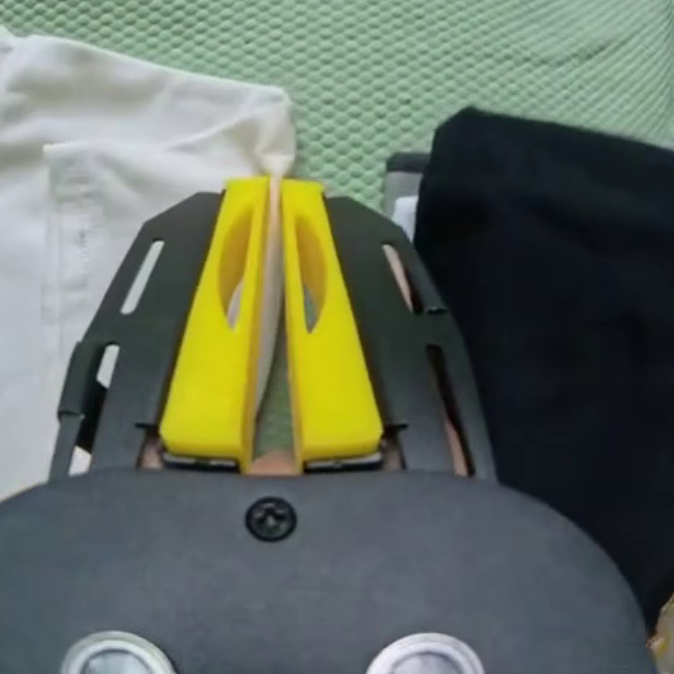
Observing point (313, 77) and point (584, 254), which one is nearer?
point (584, 254)

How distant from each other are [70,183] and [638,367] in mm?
304

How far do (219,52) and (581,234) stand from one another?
0.703 feet

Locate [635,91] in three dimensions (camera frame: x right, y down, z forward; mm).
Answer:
(250, -171, 255)

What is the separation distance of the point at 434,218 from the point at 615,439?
0.444ft

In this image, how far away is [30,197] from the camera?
0.19 meters

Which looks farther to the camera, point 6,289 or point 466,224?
point 6,289

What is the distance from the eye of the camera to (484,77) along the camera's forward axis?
0.746 ft

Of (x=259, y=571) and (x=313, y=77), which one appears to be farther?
(x=313, y=77)

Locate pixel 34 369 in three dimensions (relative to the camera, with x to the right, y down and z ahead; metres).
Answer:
(-0.176, 0.031, 0.215)

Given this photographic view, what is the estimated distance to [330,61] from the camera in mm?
209

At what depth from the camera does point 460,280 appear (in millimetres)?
172

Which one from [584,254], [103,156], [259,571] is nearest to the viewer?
[259,571]

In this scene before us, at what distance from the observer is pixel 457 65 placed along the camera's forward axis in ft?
0.73

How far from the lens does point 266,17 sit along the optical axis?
0.645ft

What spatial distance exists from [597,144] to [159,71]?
9.23 inches

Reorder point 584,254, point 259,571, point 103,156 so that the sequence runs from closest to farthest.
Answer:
point 259,571
point 584,254
point 103,156

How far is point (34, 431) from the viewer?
0.22 metres

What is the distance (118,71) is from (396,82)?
0.17m

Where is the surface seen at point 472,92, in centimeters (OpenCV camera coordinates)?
(9.0, -14.6, 22.7)

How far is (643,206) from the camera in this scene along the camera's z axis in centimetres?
15.3

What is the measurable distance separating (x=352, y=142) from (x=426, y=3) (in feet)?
0.37

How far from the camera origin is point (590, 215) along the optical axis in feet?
0.51
